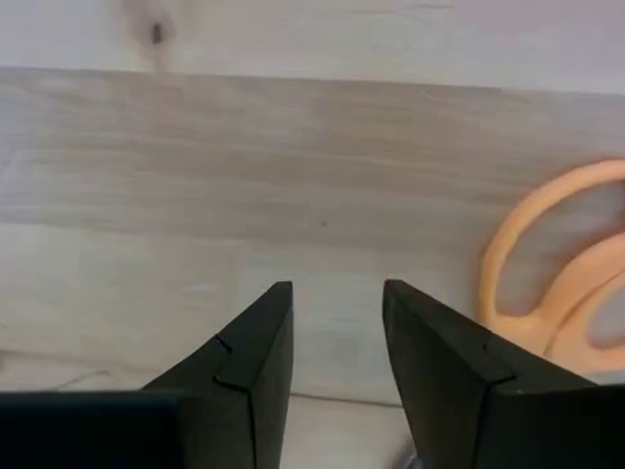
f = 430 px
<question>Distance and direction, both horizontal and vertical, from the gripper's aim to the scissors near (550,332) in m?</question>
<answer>0.065 to the right, 0.019 down</answer>
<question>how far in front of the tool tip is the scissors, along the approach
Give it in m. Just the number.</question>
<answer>0.017</answer>
